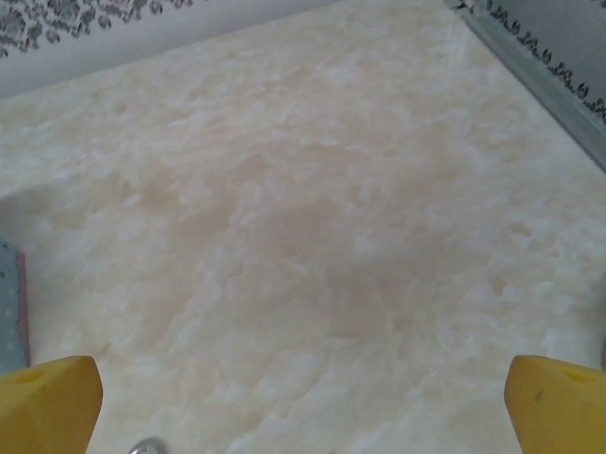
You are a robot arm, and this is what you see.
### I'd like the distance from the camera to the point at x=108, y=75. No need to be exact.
46cm.

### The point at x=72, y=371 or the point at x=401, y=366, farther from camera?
The point at x=401, y=366.

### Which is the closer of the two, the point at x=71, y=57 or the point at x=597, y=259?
The point at x=597, y=259.

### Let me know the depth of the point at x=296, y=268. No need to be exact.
29cm.

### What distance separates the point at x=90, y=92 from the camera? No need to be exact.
45cm.

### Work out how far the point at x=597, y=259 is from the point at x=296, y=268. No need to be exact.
20cm.

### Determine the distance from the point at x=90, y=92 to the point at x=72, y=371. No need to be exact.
45cm.

